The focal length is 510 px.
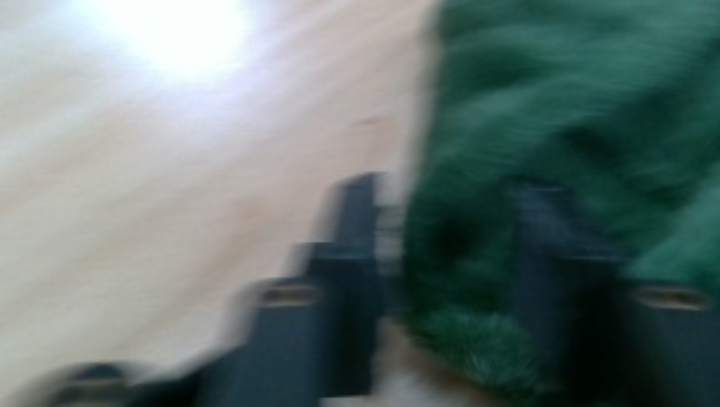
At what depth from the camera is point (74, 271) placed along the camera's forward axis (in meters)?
0.13

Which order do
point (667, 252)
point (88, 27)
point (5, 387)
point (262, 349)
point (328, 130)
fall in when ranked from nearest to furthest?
1. point (262, 349)
2. point (667, 252)
3. point (5, 387)
4. point (328, 130)
5. point (88, 27)

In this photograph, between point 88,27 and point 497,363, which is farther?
point 88,27

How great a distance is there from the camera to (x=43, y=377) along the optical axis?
0.379 ft

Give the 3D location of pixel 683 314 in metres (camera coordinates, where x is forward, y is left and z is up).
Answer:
(0.064, -0.043, -0.015)

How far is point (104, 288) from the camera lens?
0.12 metres

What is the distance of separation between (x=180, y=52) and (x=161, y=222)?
60mm

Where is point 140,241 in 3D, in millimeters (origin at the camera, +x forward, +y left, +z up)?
(131, 55, -9)

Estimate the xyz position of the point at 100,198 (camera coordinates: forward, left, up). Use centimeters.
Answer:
(13.8, 6.7, 0.1)

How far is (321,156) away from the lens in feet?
0.47

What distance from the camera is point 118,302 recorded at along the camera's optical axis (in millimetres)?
123

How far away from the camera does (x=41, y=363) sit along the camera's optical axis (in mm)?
117

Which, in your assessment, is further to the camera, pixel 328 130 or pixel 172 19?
pixel 172 19

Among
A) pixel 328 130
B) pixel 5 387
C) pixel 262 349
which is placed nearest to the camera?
pixel 262 349

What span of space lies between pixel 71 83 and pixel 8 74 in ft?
0.07

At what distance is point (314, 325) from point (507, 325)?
0.132 ft

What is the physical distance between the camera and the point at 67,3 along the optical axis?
0.578ft

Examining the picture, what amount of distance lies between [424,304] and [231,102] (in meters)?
0.09

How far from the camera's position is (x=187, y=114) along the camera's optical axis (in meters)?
0.15

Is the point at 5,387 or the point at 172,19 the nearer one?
the point at 5,387

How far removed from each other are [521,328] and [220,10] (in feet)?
0.46

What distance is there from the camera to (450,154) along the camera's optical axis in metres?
0.10
